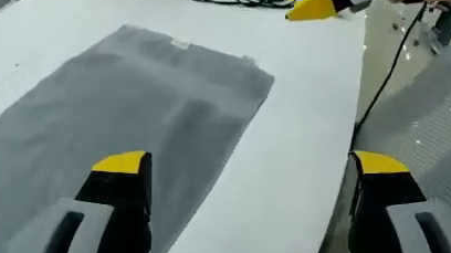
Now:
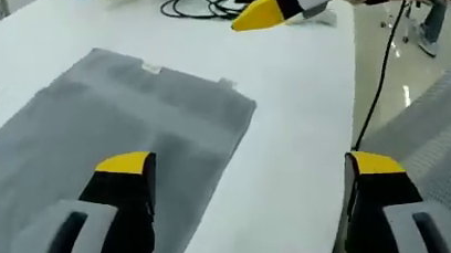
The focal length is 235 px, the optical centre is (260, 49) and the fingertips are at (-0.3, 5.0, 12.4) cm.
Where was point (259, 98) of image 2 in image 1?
[277, 74]
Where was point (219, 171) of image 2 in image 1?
[239, 134]
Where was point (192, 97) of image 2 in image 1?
[217, 71]
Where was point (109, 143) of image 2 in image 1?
[137, 109]
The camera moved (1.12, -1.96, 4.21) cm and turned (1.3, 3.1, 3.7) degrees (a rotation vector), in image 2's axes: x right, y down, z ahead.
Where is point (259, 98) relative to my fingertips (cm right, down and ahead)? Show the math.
Same point in image 1: (277, 74)
Lens distortion: too large to triangulate
Depth by eye ~ 31.6 cm
Right of the camera = (x - centre x) * depth / focal length = (259 - 260) * 31.6 / 235 = -0.1 cm
Down from the camera = (y - centre y) * depth / focal length = (98 - 49) * 31.6 / 235 = 6.6 cm
From the fingertips = (right, down, depth) - fingertips = (-0.1, 6.6, 31.6) - (-0.3, 5.0, 12.4) = (0.2, 1.6, 19.2) cm
Between the fingers? no
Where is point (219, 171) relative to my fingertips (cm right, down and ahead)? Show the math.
Same point in image 1: (239, 134)
Lens distortion: too large to triangulate
Depth by eye ~ 21.7 cm
Right of the camera ~ -4.3 cm
Down from the camera ~ 12.6 cm
From the fingertips = (right, down, depth) - fingertips = (-4.3, 12.6, 21.7) - (-0.3, 5.0, 12.4) = (-4.0, 7.6, 9.3) cm
Between the fingers? no
